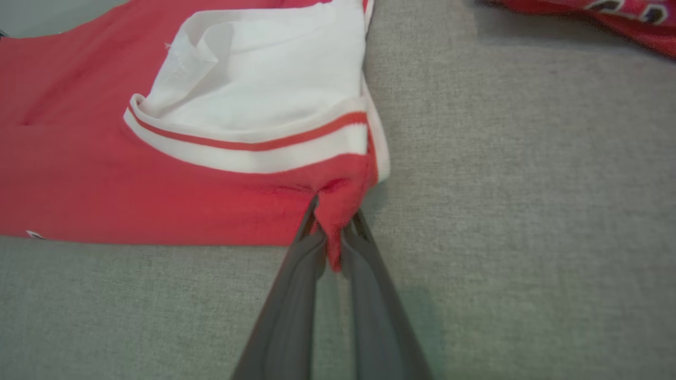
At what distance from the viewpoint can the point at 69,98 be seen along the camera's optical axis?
188 millimetres

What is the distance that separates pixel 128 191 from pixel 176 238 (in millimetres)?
44

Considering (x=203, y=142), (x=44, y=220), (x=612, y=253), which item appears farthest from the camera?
(x=44, y=220)

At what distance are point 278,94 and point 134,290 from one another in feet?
0.401

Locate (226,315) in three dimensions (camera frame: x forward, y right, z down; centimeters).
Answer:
(11.3, -4.8, 5.6)

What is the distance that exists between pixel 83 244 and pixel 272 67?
0.490 feet

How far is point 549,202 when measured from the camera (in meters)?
0.100

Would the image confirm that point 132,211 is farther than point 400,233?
Yes

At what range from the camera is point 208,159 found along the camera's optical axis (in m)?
0.125

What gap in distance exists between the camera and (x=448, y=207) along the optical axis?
0.108 meters

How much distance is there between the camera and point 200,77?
0.143 metres

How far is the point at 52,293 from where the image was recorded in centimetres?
14.0

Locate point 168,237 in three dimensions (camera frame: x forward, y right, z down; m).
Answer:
(0.132, -0.085, 0.025)

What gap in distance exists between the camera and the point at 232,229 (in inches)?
4.85

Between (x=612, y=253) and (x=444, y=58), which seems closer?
(x=612, y=253)

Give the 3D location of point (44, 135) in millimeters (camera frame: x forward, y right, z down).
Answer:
(175, -207, -38)

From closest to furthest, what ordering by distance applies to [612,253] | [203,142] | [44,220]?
[612,253], [203,142], [44,220]

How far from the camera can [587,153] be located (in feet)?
0.339

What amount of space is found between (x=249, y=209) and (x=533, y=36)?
0.167 meters

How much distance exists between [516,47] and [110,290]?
244 mm

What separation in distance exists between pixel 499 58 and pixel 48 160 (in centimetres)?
28.0

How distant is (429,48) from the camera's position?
138 mm

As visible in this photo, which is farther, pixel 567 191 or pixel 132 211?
pixel 132 211
